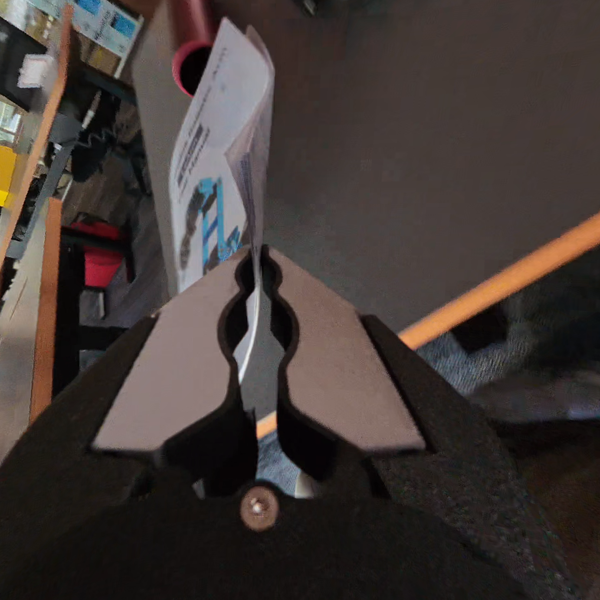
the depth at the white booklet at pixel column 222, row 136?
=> 23.6 cm.
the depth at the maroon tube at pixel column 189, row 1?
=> 36.1 cm.
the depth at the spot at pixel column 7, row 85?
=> 186.8 cm.
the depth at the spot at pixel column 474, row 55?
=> 19.3 cm.
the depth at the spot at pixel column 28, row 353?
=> 63.2 cm.
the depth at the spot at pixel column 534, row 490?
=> 25.9 cm.
